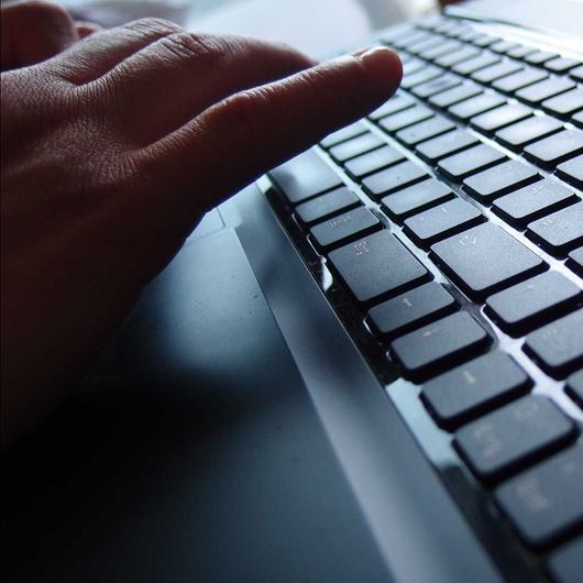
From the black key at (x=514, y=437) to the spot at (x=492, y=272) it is 3 cm.
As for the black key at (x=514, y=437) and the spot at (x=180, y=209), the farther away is the spot at (x=180, y=209).
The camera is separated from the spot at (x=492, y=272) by 15 cm.
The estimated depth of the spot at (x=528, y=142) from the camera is 18 cm.
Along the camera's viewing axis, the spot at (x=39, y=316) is 16 cm out.
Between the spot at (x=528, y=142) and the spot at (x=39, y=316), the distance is 10 cm.
